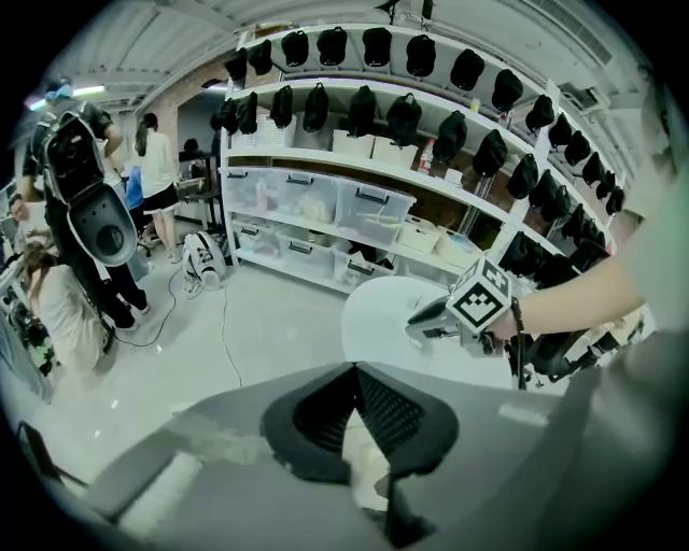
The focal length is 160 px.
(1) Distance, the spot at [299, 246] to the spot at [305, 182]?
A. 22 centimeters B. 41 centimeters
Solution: B
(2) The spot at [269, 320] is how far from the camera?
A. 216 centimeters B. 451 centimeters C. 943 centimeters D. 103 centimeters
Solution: D
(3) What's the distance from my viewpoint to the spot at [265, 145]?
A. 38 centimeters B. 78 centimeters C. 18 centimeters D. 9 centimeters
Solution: B
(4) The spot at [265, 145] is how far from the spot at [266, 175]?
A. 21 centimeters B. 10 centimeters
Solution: A
